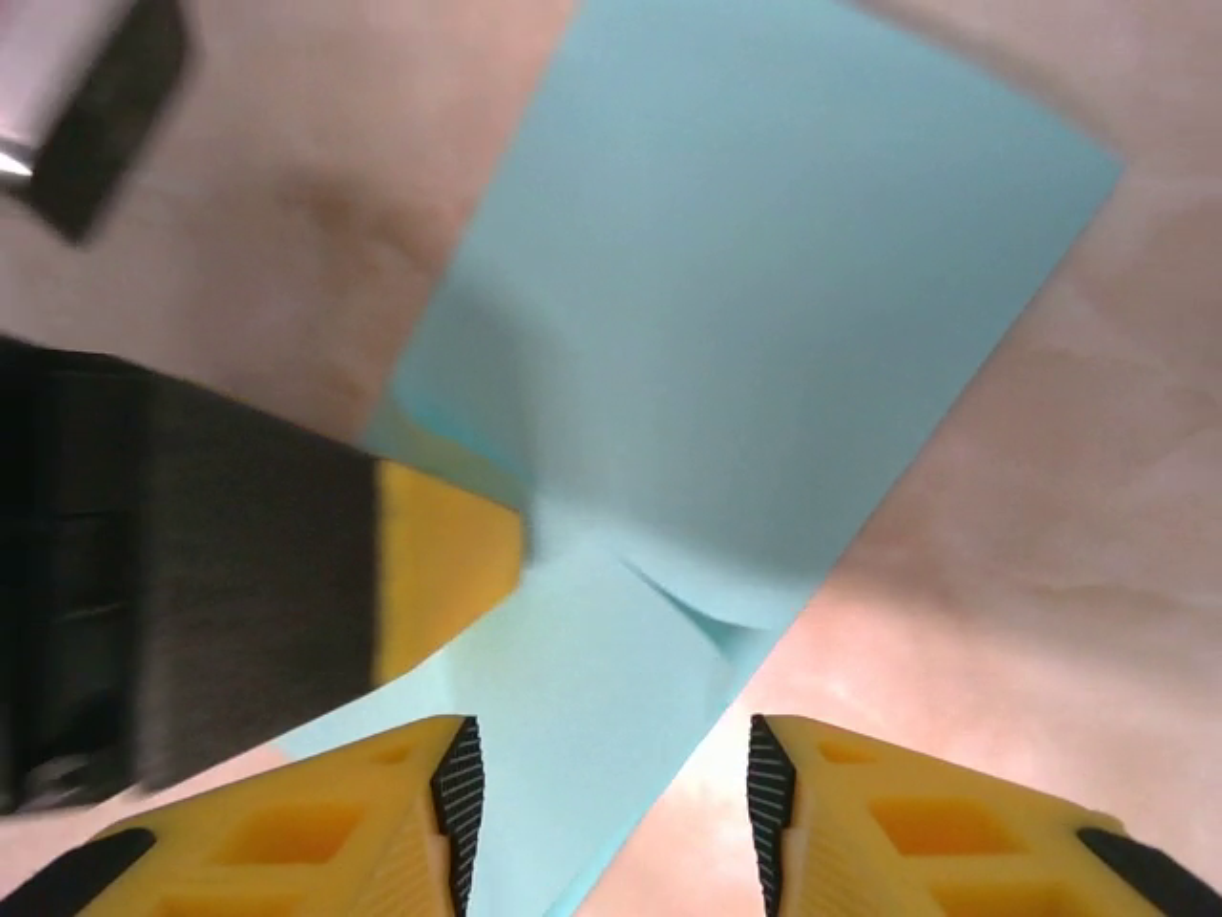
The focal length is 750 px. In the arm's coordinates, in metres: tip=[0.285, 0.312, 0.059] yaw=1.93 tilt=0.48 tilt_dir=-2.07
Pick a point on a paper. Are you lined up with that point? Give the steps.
Paper: pixel (592, 686)
Going straight down, the gripper lands at: (703, 626)
Error right in the picture ≈ -0.023 m
Error up in the picture ≈ -0.015 m
Picture right, in the arm's axes = (cos(yaw), sin(yaw)) = (cos(1.93), sin(1.93)) = (-0.352, 0.936)
Picture up, in the arm's axes = (-sin(yaw), cos(yaw)) = (-0.936, -0.352)
Move = error right × picture right + error up × picture up = -0.023 × (-0.352, 0.936) + (-0.015) × (-0.936, -0.352) = (0.022, -0.016) m
Target = tip + move = (0.285, 0.312) + (0.022, -0.016) = (0.307, 0.296) m
Length of the move = √(0.022² + (-0.016)²) = 0.027 m
Lined up (within 0.02 m)? 0.027 ≥ 0.02, so no
